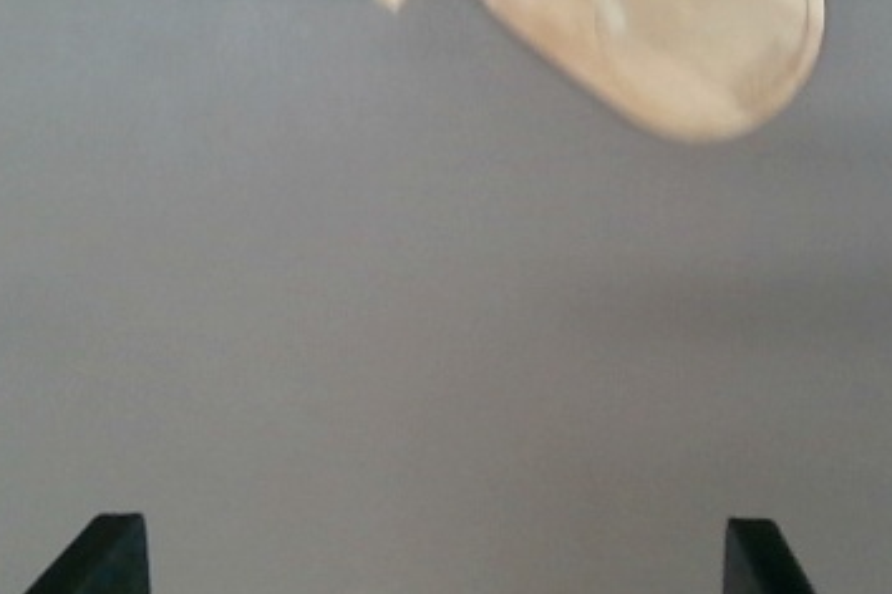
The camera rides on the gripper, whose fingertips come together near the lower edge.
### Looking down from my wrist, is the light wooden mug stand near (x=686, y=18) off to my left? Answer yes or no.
no

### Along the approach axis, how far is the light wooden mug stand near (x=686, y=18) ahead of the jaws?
403 mm

